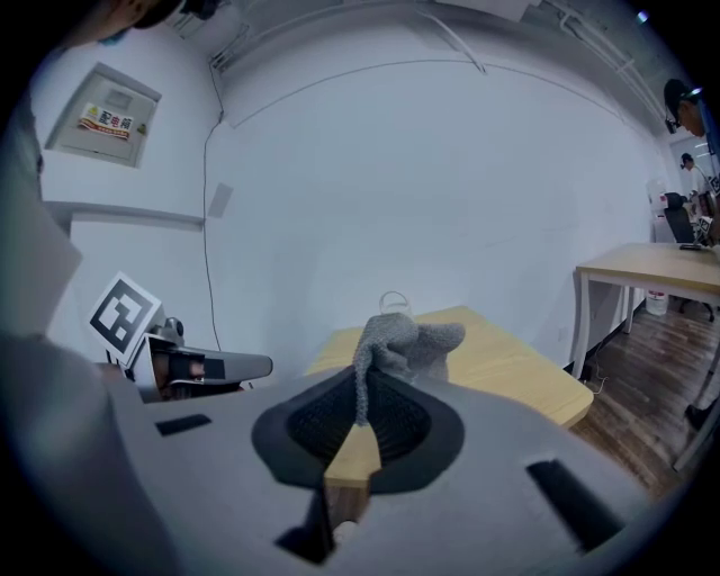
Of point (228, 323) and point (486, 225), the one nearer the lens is point (486, 225).
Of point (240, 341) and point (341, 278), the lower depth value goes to point (341, 278).
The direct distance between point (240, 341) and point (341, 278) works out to 0.758 m.
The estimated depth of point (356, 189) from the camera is 0.674 m.
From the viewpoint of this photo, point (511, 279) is 0.621 m away.
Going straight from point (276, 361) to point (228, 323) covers 0.376 m.
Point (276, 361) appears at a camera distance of 0.850 m.
